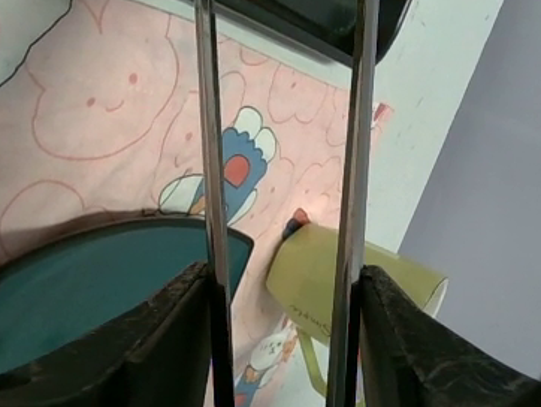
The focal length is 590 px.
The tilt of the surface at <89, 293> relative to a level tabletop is 2 deg.
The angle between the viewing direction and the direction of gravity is 65 deg.
